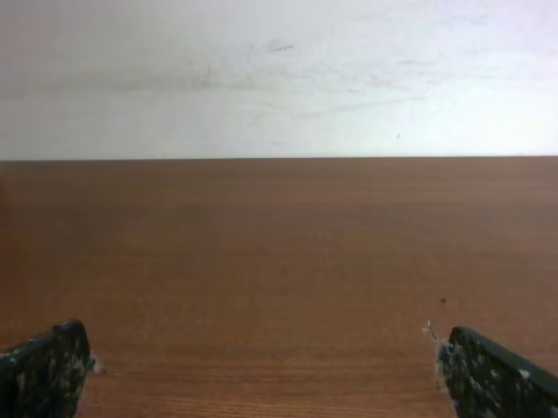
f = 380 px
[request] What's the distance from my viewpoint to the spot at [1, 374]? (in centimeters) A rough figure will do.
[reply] The depth is 6 cm.
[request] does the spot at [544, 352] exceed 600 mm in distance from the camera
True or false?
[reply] false
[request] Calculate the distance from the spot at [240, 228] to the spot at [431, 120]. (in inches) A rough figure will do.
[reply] That's roughly 14 in.
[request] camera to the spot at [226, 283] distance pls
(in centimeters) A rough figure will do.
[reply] The depth is 36 cm.
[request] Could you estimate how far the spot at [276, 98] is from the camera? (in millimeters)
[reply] Somewhere near 587 mm.
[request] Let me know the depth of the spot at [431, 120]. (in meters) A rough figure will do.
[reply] Approximately 0.59 m.
